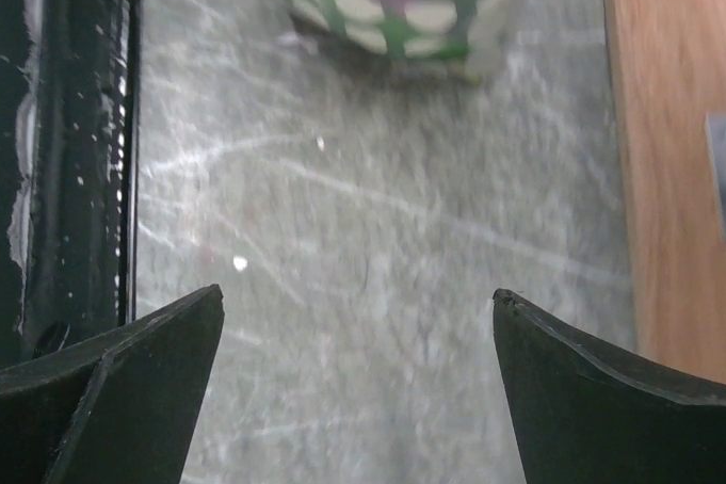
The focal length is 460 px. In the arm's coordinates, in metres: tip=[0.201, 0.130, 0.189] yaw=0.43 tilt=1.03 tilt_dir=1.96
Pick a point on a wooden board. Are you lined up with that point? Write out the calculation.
Wooden board: at (713, 48)
Spot straight below the gripper: (348, 310)
Gap right in the image ≈ 0.290 m
Gap up in the image ≈ 0.208 m
Image right, in the arm's axes = (cos(yaw), sin(yaw)) = (cos(0.43), sin(0.43)) = (0.909, 0.417)
Image up, in the arm's axes = (-sin(yaw), cos(yaw)) = (-0.417, 0.909)
Move = gap right × image right + gap up × image up = 0.290 × (0.909, 0.417) + 0.208 × (-0.417, 0.909) = (0.177, 0.310) m
Goal = tip + move = (0.201, 0.130) + (0.177, 0.310) = (0.378, 0.440) m
Length of the move = √(0.177² + 0.310²) = 0.357 m
Lined up (within 0.02 m)? 0.357 ≥ 0.02, so no
